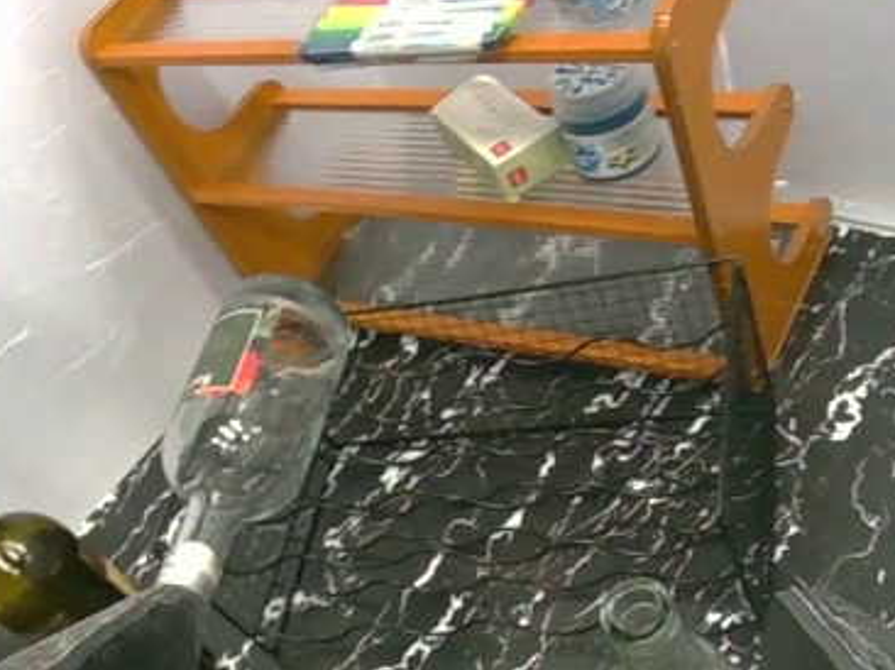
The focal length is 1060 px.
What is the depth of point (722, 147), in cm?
64.7
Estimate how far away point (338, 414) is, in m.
0.92
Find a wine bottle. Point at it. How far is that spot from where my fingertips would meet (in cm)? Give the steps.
Where the fingertips would meet: pixel (481, 613), depth: about 14.9 cm
Wine bottle: pixel (257, 392), depth: about 67.2 cm
Ahead = object depth - fingertip depth = 67.2 - 14.9 = 52.3 cm
Right of the fingertips: about -16.9 cm
Down from the fingertips: about -7.8 cm
Straight-line distance = sqrt(ahead^2 + right^2 + down^2) = sqrt(52.3^2 + (-16.9)^2 + (-7.8)^2) = 55.5 cm
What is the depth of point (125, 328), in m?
0.96
